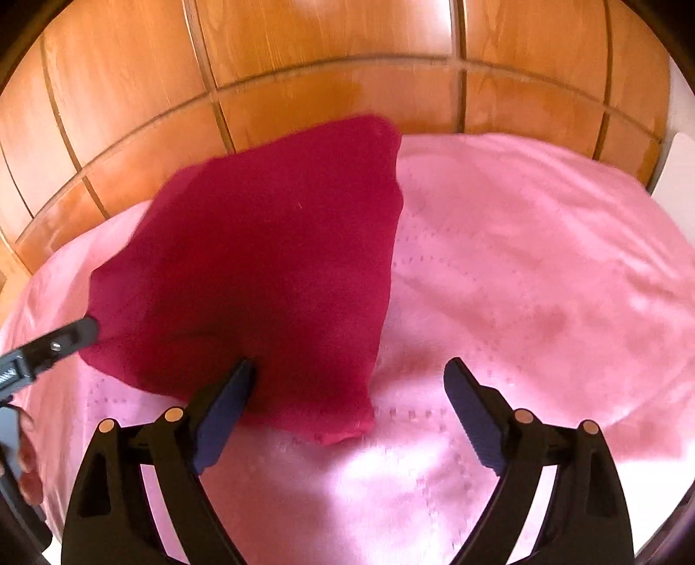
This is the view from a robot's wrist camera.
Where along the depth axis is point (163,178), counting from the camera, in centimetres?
Approximately 40.1cm.
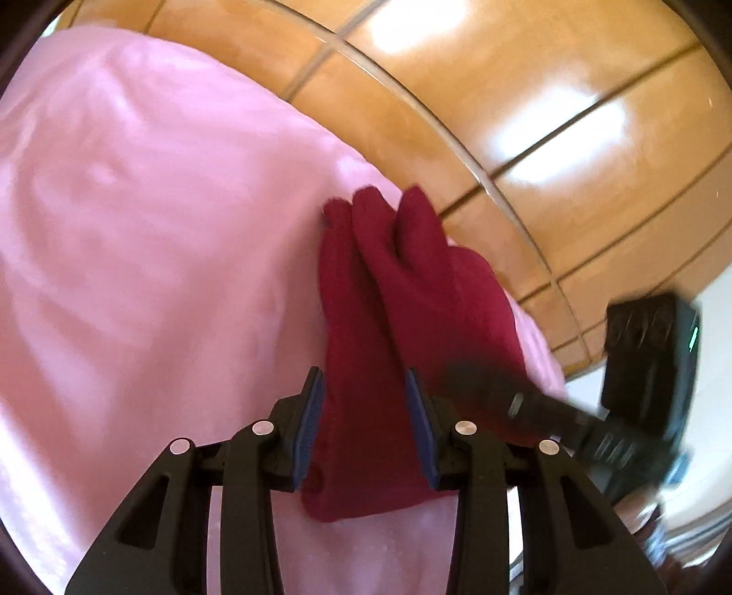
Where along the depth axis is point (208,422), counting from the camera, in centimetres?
Approximately 11.0cm.
